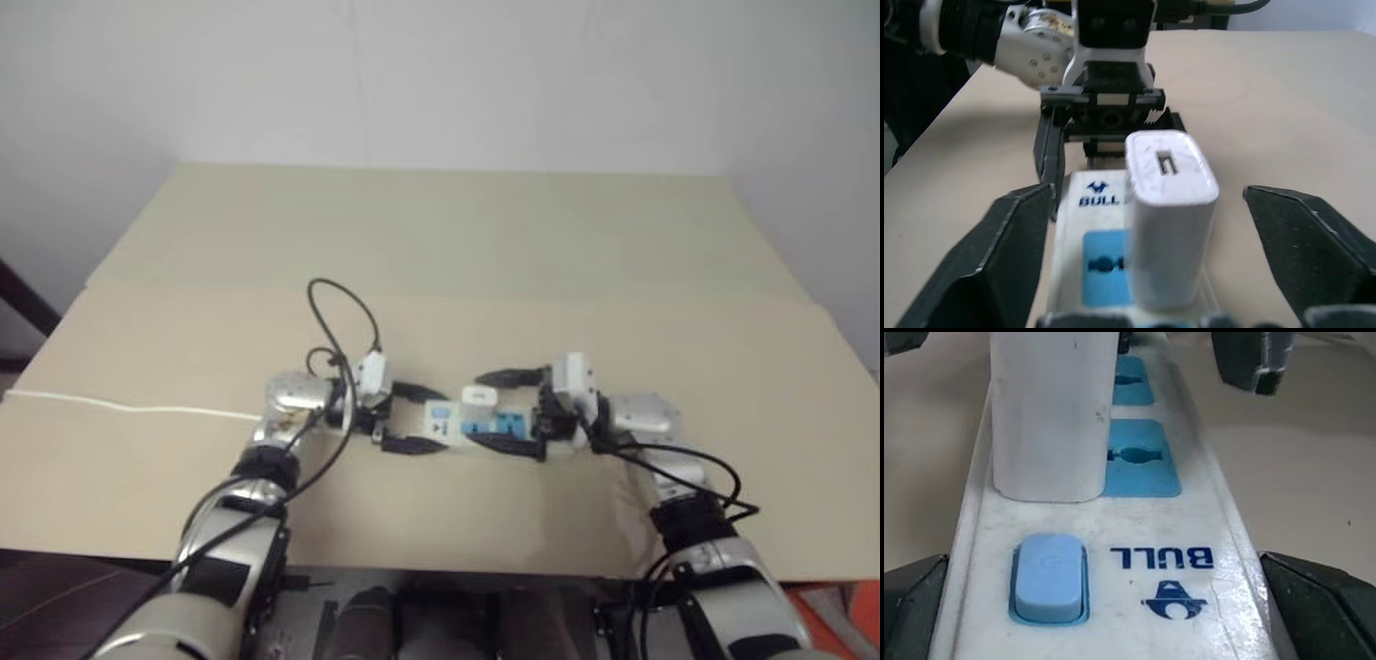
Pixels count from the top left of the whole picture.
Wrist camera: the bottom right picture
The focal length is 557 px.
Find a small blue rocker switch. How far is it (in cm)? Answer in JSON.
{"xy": [1047, 579], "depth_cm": 9.0}
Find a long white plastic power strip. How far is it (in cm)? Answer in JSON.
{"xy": [1105, 615], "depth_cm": 8.9}
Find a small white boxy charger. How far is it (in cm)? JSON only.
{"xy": [1051, 363], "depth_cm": 9.2}
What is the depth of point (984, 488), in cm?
11.7
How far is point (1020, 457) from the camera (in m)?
0.104
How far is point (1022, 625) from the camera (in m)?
0.087
